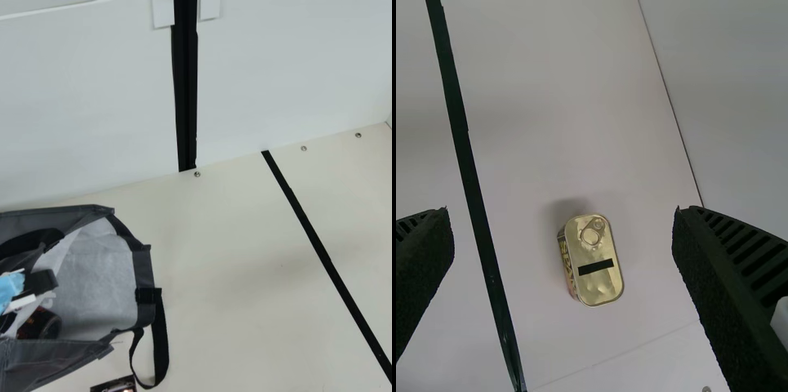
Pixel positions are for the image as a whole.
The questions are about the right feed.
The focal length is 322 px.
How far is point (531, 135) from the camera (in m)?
0.419
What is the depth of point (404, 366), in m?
0.324
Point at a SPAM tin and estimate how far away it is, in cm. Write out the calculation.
Pixel: (599, 286)
Edge pixels: (579, 215), (601, 305)
Size in the image = √((601 - 579)² + (305 - 215)²) = 93 px
Physical size ≈ 10.1 cm
Depth = focal length · physical size / size in the image = 322 · 10.1 / 93 = 35.0 cm
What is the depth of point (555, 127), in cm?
43.1
